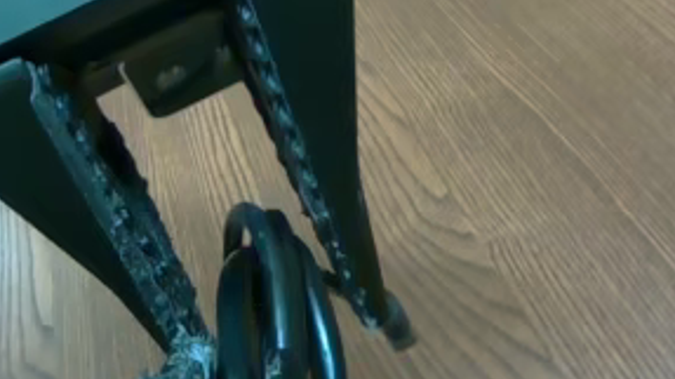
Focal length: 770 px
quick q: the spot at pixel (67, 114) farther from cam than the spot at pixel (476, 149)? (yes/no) no
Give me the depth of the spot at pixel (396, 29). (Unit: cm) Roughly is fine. I'd say 67 cm.
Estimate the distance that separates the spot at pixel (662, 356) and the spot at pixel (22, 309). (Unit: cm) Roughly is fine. 41 cm
